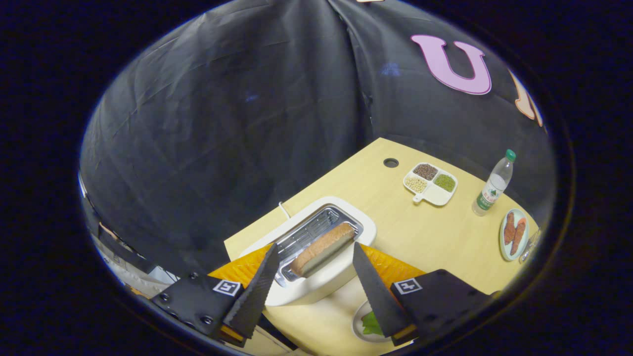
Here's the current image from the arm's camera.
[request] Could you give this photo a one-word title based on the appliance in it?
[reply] Toaster
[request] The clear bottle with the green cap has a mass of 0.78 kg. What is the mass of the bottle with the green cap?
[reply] 0.78 kg
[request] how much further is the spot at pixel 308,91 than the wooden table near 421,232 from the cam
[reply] Roughly 264 millimetres.
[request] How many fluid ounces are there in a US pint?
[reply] There are 16 US fluid ounces in a US pint.
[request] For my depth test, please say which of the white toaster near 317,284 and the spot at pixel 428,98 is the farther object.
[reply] It's the spot at pixel 428,98.
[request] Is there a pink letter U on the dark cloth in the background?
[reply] Yes, a pink letter U is on the dark cloth.
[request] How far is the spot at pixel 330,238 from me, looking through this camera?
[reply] About 156 millimetres.
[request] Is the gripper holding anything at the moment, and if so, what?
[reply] Nothing, its jaws are open
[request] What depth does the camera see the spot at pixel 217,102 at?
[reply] Close to 433 millimetres.
